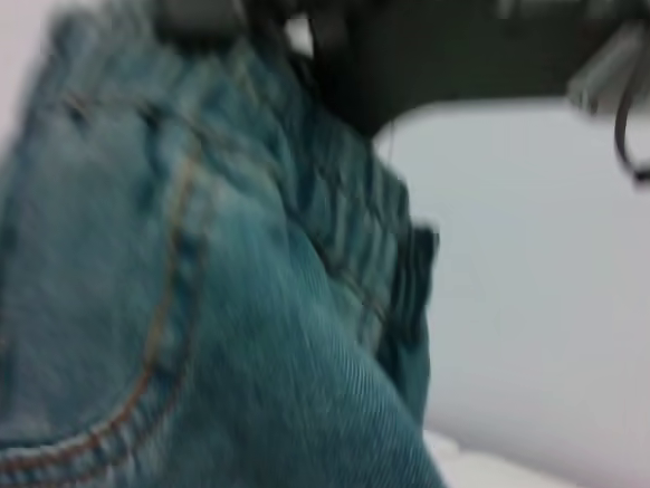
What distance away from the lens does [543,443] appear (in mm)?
693

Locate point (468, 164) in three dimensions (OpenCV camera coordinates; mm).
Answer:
(160, -89, 765)

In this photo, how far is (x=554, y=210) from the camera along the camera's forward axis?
69.8 centimetres

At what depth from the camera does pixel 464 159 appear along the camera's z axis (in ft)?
2.53

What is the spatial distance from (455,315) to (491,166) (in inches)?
6.67

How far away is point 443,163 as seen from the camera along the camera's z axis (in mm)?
787

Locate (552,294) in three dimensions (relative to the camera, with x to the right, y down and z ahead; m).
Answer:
(0.230, 0.051, 0.695)

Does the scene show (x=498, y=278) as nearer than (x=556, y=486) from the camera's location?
No

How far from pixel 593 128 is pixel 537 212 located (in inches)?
3.82

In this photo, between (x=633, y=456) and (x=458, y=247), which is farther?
(x=458, y=247)

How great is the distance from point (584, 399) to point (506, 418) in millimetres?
85

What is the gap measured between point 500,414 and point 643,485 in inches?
5.79

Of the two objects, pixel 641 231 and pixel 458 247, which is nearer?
pixel 641 231

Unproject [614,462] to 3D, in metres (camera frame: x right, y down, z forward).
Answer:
(0.273, 0.207, 0.646)

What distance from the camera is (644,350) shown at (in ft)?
2.09

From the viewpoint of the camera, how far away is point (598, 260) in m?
0.67

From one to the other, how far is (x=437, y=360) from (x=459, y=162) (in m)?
0.23

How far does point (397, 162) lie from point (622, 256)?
0.28 m

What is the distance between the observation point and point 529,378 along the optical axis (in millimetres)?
705

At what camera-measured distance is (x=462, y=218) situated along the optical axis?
76.7 centimetres

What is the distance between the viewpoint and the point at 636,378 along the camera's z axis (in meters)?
0.64
